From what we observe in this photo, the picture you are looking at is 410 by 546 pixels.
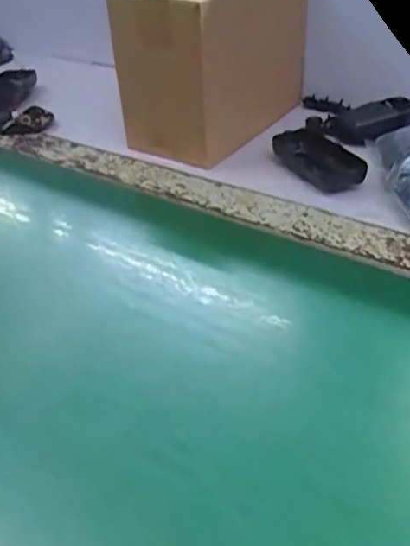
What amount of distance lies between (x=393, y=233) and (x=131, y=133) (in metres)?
0.333

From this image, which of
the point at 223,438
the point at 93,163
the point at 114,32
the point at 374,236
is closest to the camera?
the point at 374,236

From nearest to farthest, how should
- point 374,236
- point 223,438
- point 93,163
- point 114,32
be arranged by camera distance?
point 374,236 < point 114,32 < point 93,163 < point 223,438

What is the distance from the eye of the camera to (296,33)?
62.4 centimetres

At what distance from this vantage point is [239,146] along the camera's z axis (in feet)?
2.019

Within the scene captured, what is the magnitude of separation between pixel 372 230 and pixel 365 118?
0.207 m

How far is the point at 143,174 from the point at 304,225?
0.190 metres

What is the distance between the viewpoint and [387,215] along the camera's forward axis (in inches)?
18.49

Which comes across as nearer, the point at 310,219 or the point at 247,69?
the point at 310,219

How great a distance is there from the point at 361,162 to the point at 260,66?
6.77 inches

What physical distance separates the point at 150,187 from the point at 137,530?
55.9 cm

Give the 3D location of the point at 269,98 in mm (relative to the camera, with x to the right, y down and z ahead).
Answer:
(77, -208, 626)

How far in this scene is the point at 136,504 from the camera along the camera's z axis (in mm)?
817

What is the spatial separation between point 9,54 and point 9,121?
0.422 meters

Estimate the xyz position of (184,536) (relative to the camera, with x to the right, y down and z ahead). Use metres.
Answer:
(-0.031, 0.404, 0.831)

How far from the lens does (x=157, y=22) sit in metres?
0.509

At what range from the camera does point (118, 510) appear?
2.657 feet

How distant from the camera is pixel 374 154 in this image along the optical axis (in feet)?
1.833

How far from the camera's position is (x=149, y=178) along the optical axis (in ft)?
1.804

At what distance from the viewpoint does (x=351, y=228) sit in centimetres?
45.7

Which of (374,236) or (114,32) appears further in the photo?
(114,32)

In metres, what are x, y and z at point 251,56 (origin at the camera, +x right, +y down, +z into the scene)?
(0.050, -0.232, 0.561)

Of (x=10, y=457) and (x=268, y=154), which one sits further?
(x=10, y=457)
